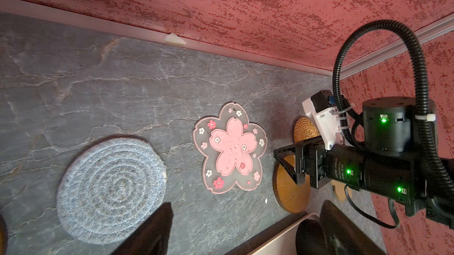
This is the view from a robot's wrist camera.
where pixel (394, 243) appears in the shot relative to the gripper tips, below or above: below
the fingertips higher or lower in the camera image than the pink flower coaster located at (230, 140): lower
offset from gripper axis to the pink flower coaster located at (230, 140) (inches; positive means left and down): [+1, +4]
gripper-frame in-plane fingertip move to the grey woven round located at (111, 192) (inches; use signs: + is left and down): [+6, +3]
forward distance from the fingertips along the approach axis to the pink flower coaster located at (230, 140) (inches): 8
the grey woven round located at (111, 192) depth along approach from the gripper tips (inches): 3
